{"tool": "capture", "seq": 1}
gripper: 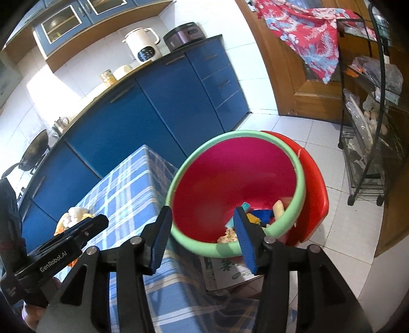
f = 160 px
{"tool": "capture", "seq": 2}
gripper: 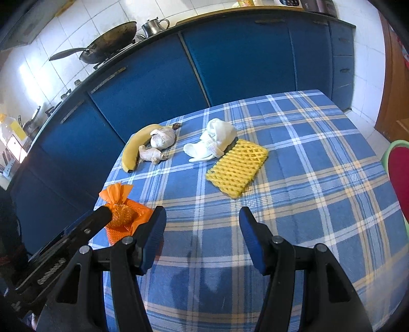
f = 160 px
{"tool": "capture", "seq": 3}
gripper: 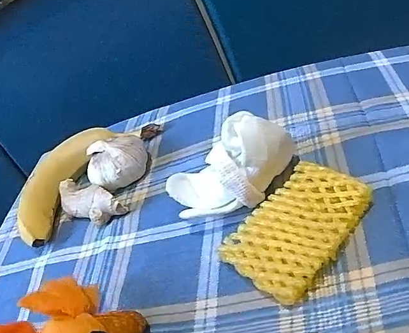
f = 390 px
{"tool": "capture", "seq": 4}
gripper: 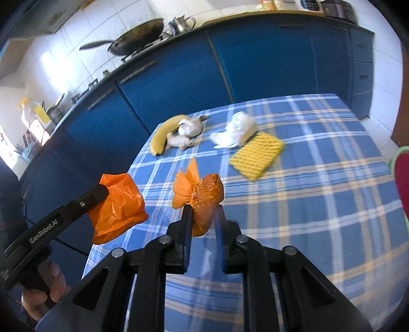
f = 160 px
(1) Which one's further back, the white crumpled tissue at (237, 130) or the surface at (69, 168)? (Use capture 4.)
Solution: The surface at (69, 168)
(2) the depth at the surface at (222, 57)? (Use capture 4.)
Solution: About 0.470 m
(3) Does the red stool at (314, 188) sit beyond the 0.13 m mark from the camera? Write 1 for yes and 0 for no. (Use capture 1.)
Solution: 1
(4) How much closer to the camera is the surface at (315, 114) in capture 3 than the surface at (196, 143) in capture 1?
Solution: 0.759 m
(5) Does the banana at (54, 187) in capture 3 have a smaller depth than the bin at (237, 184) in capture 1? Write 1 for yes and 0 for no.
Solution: 1
